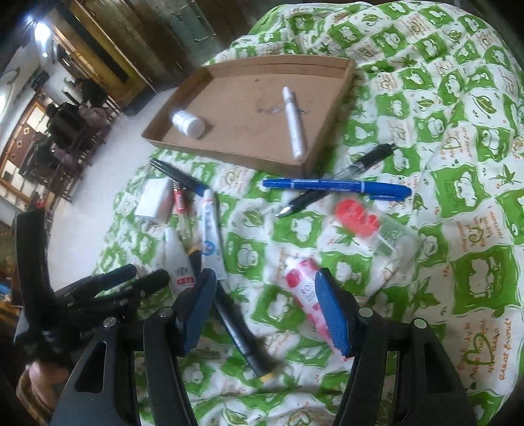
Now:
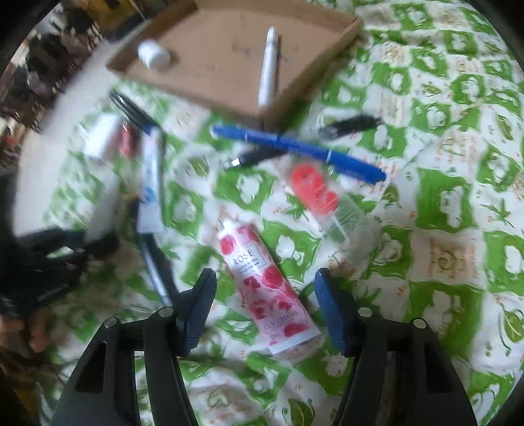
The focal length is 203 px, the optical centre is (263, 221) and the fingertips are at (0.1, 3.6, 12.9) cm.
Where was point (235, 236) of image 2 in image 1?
[300, 269]
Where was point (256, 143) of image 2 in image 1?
[301, 189]
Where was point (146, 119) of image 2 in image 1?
[193, 181]
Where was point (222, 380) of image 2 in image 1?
[300, 403]
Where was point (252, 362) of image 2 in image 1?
[327, 382]
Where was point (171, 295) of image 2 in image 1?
[242, 335]
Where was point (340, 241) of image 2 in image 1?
[388, 254]
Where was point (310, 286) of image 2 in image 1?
[371, 298]
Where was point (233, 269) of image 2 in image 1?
[302, 298]
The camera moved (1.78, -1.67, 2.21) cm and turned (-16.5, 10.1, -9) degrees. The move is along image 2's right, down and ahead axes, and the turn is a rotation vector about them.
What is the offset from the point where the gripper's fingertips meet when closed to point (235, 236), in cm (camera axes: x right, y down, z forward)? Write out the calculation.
Same point in image 1: (300, 269)
Lens distortion: small
Without the rotation = (300, 269) rotated by (16.5, -10.1, 9) degrees = (260, 212)
Parallax in x = 260 - 235 = 25 px
Pixels from centre = 260 - 263 = -3 px
Depth = (focal length * move right - pixels from centre * move ahead) / parallax = (203 * 1.78 - (-3) * 2.21) / 25 = (361.34 - (-6.63)) / 25 = 367.97 / 25 = 14.7 cm
Right of the camera = (x - centre x) * depth / focal length = (235 - 263) * 14.7 / 203 = -2.0 cm
Down from the camera = (y - centre y) * depth / focal length = (236 - 221) * 14.7 / 203 = 1.1 cm
Offset = (right, down, depth) - fingertips = (-2.0, 1.1, 14.7) - (0.1, 3.6, 12.9) = (-2.1, -2.5, 1.8) cm
Would the fingertips close on that exact spot? no
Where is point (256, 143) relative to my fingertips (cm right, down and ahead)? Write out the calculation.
Same point in image 1: (301, 189)
Lens distortion: too large to triangulate
Depth ~ 14.3 cm
Right of the camera ~ -0.5 cm
Down from the camera ~ -5.8 cm
Offset = (right, down, depth) - fingertips = (-0.5, -5.8, 14.3) - (0.1, 3.6, 12.9) = (-0.6, -9.4, 1.4) cm
Would the fingertips close on that exact spot? no
